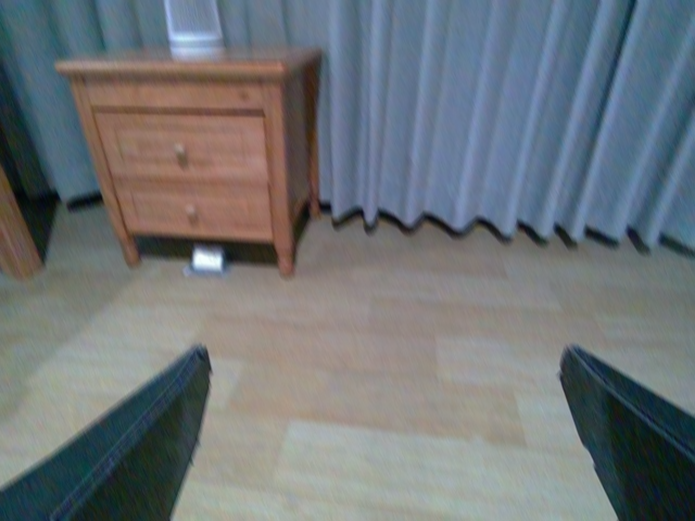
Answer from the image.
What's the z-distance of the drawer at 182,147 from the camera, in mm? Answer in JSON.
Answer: {"estimate_mm": 899}
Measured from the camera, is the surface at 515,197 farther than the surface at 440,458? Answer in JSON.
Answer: {"estimate": true}
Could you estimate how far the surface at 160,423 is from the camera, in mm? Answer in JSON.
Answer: {"estimate_mm": 78}
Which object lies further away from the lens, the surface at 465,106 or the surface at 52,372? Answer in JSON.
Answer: {"estimate": "surface at 465,106"}
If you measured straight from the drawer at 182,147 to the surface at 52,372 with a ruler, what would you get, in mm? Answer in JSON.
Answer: {"estimate_mm": 510}
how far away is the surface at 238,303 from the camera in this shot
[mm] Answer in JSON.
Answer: {"estimate_mm": 1017}
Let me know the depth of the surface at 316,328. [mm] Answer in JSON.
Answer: {"estimate_mm": 952}
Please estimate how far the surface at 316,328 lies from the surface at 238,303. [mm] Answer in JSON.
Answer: {"estimate_mm": 205}
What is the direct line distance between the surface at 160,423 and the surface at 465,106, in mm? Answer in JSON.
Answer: {"estimate_mm": 1057}
